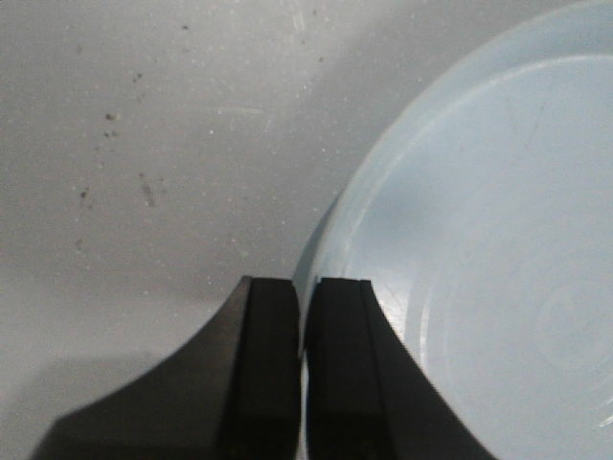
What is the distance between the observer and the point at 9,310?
0.125m

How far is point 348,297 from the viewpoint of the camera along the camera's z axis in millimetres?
107

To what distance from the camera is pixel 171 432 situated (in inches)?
2.39

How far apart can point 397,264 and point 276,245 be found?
36 millimetres

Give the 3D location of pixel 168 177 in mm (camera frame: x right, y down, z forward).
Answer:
(-37, -8, 126)

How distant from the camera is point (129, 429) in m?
0.061

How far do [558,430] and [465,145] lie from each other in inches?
3.73

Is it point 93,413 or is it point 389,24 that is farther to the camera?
point 389,24

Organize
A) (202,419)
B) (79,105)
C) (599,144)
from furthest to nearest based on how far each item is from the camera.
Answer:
(599,144), (79,105), (202,419)

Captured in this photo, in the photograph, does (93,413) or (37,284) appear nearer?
(93,413)

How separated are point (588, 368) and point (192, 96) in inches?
5.68

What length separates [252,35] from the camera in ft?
0.408

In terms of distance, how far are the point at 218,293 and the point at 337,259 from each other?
0.035 meters

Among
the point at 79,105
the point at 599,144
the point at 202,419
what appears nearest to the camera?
the point at 202,419

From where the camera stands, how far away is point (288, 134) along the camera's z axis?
0.130 m

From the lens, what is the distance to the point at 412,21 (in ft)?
0.427

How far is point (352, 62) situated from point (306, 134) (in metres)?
0.023

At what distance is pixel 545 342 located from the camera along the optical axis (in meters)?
0.145

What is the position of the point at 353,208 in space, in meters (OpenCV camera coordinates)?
(0.013, 0.000, 0.135)

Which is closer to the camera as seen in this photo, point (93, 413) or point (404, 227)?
point (93, 413)

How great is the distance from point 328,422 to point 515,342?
0.311 feet

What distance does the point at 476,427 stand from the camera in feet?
0.473

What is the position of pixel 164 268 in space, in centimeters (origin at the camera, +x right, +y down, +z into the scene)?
(-3.9, 1.7, 13.0)
